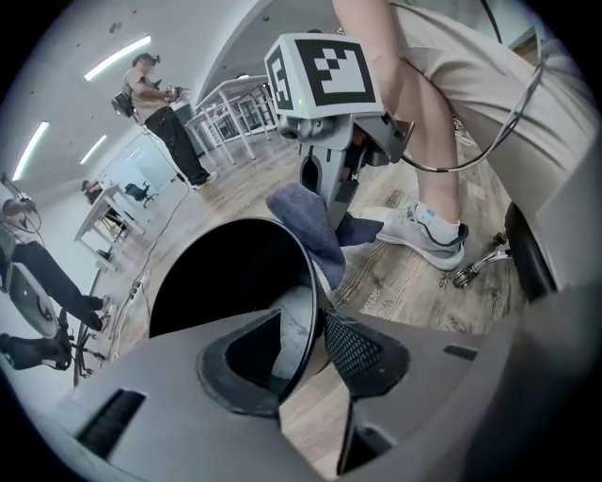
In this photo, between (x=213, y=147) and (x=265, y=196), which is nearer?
(x=265, y=196)

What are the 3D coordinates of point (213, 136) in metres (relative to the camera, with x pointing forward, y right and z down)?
(3.452, -2.792, -3.313)

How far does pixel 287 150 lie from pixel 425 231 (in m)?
1.288

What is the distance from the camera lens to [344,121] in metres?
0.083

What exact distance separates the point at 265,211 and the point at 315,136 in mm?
555

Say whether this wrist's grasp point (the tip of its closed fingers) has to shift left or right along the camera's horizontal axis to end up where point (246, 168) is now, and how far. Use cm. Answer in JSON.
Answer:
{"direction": "left", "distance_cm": 50.5}

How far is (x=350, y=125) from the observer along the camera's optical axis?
0.267ft

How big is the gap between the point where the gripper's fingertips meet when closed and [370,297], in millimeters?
258

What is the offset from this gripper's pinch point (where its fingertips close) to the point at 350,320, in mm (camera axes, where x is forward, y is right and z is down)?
(-26, 24, -1)

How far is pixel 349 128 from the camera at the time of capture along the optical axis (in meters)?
0.083

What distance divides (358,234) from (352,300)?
19.9 cm

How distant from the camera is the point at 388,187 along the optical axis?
1.679 ft

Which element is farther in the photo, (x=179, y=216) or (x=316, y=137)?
(x=179, y=216)

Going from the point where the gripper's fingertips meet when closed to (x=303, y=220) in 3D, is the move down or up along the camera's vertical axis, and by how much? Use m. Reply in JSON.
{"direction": "up", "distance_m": 0.074}

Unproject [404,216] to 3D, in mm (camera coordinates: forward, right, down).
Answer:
(305, 256, -62)

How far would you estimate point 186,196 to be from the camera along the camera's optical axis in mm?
1341

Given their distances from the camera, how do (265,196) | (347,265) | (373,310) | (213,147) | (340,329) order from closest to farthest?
(340,329) < (373,310) < (347,265) < (265,196) < (213,147)

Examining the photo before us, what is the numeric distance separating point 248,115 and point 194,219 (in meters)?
3.531

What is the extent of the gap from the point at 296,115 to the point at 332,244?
0.126m

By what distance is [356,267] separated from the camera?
355 millimetres

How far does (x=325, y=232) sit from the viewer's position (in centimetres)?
14.7

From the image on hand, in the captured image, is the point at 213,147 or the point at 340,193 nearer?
the point at 340,193

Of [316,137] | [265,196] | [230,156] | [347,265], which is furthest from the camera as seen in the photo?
[230,156]

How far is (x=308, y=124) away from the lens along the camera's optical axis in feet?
0.341

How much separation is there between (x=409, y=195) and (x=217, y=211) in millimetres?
993

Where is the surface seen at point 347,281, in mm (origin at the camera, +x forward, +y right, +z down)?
(342, 116, 102)

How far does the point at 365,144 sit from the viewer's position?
0.380 ft
